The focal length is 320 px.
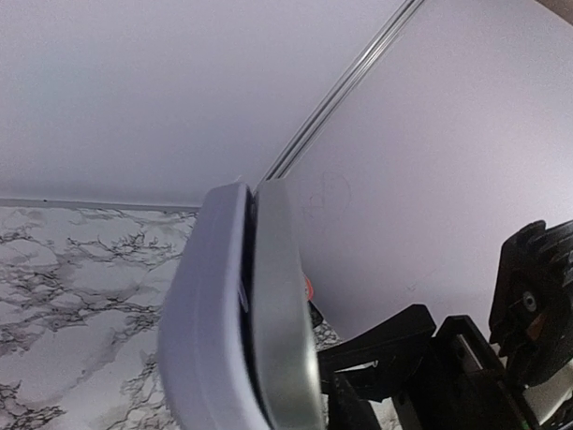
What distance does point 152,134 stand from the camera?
1.698 feet

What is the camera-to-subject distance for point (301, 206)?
81.8 cm

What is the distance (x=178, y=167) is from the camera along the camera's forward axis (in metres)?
0.62

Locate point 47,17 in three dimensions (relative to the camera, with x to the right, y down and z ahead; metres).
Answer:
(-0.299, -0.251, 0.265)

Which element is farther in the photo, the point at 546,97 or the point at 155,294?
the point at 546,97

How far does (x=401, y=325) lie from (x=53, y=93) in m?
0.49

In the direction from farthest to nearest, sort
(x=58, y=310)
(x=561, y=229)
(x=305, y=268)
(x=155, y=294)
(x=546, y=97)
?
(x=305, y=268) → (x=546, y=97) → (x=155, y=294) → (x=58, y=310) → (x=561, y=229)

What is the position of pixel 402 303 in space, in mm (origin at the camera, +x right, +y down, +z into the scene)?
(263, 199, 667)

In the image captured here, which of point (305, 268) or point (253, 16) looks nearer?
point (253, 16)

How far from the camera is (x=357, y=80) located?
0.74 m

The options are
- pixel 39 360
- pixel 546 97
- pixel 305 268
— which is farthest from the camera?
pixel 305 268

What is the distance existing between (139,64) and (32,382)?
44.5 cm

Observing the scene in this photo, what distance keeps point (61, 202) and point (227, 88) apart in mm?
363

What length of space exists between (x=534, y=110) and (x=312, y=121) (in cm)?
54.2

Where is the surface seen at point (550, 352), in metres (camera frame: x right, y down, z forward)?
(0.083, 0.042, 0.068)

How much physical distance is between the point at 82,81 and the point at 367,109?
61.6 centimetres

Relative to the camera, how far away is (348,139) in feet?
2.48

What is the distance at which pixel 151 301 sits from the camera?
0.43 meters

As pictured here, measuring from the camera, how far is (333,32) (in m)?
0.61

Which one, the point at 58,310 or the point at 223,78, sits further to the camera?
the point at 223,78

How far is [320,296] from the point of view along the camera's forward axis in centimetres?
77.6

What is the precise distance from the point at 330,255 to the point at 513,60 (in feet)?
2.15

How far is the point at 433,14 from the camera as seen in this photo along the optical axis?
63.2cm
